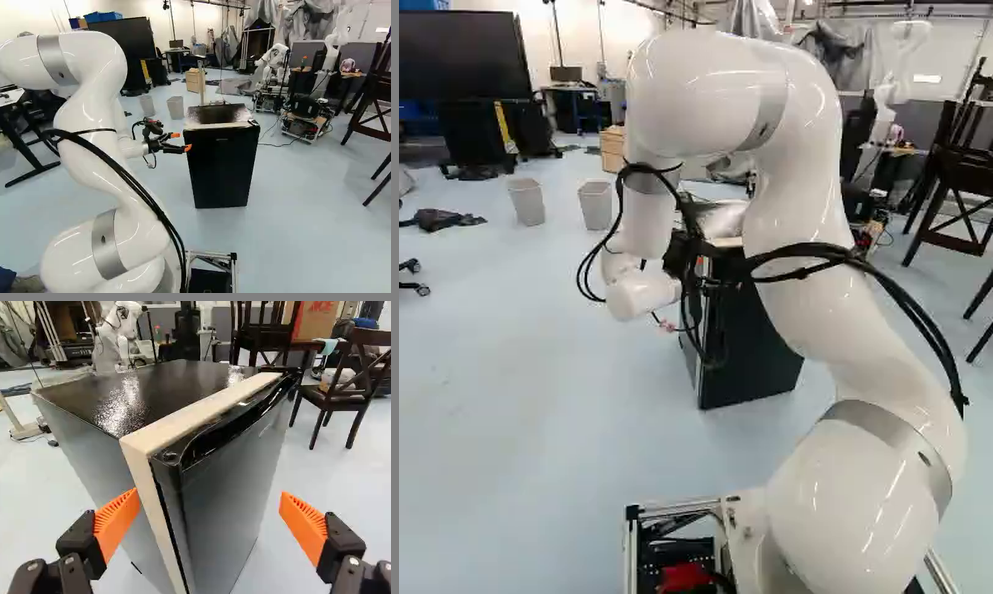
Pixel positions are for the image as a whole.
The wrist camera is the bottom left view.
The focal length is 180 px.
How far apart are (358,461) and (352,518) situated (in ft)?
2.089

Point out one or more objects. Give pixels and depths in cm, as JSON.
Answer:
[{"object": "light strip", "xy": [196, 415], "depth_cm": 25.1}]

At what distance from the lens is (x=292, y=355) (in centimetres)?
318.0

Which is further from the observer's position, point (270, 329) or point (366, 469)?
point (270, 329)

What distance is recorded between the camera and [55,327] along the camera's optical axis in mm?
4209

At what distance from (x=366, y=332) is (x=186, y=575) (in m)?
1.542

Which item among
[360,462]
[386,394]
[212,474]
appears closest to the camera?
[212,474]

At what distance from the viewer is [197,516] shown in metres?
0.237

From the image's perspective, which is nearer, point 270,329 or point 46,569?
point 46,569

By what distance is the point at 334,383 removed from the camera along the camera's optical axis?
121.6 cm

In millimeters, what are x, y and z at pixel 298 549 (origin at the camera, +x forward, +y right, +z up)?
(791, 494, -492)

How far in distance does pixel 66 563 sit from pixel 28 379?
5.676m

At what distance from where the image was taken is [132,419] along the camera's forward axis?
0.253m

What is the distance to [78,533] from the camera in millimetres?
120

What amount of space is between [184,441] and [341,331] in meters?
3.698

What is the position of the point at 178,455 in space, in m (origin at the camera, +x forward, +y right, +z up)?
(0.182, -0.016, -0.009)

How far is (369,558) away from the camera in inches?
28.73

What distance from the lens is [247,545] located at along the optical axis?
639mm
